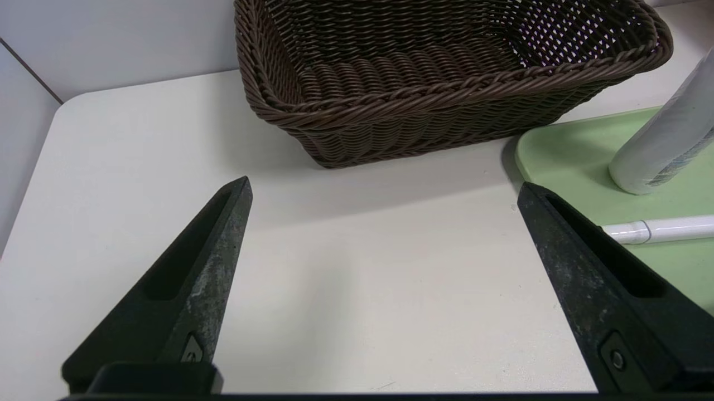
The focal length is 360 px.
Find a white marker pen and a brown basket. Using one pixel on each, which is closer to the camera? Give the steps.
White marker pen: pixel (643, 231), depth ~ 25.5 cm
Brown basket: pixel (387, 78), depth ~ 36.0 cm
Compare the depths: 25.5 < 36.0
Closer: white marker pen
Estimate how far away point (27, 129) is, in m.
0.340
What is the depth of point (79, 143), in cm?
34.9
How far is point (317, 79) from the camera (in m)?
0.361
